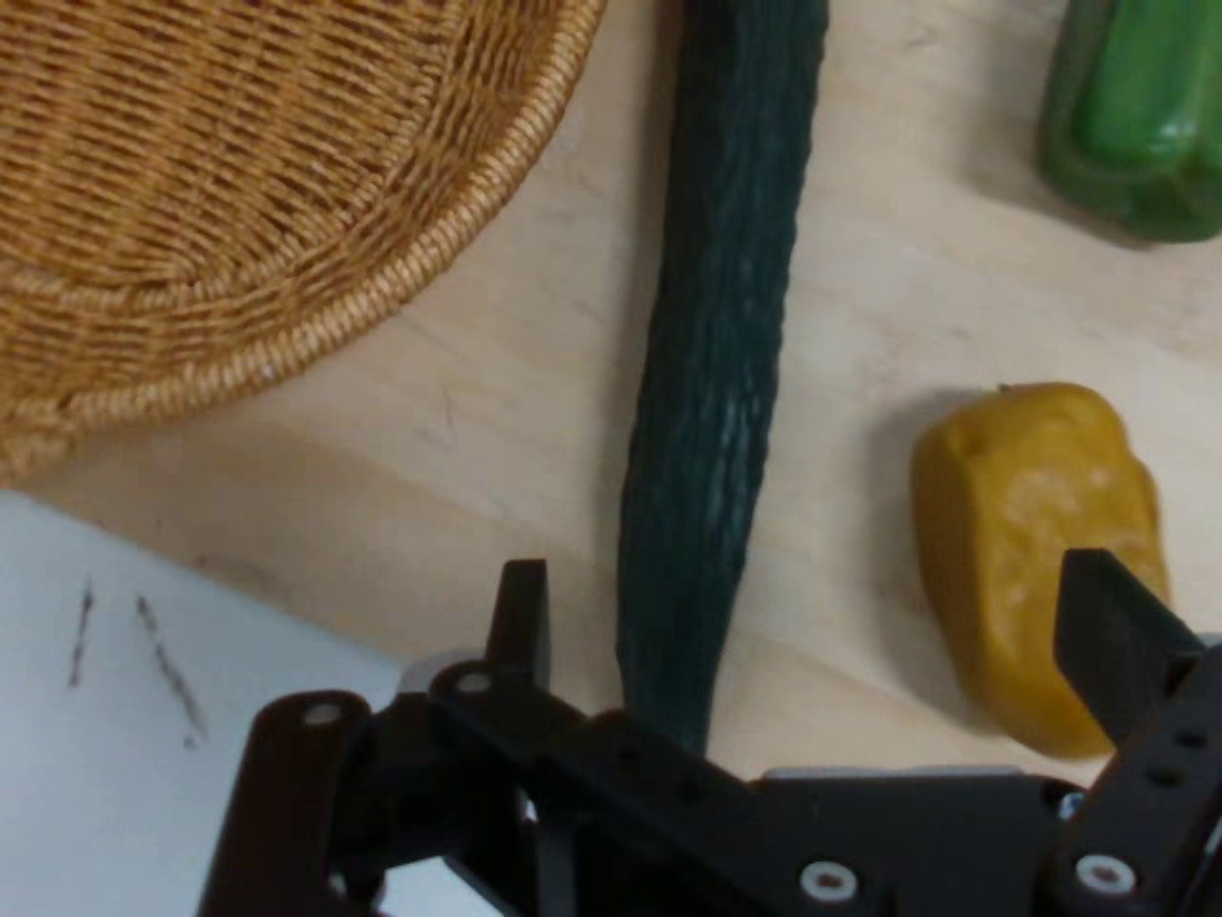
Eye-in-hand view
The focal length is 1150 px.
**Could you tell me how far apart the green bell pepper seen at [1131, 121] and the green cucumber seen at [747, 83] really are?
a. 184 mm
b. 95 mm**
b

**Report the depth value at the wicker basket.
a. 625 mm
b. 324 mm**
b

